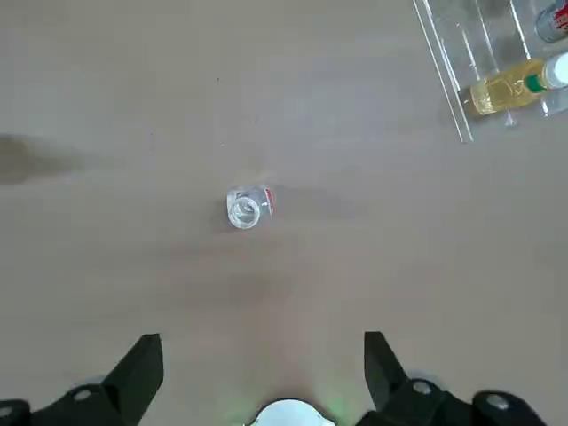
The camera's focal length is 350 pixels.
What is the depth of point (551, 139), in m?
0.624
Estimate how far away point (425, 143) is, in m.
0.627
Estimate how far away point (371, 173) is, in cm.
63.6
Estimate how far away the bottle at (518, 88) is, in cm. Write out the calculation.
Real size ≈ 5.8 cm
Edges: (511, 69), (525, 104)
Size in pixels = sqrt((525 - 511)^2 + (104 - 69)^2) = 38 px
Depth = focal length * real size / size in pixels = 350 * 5.8 / 38 = 53.4 cm
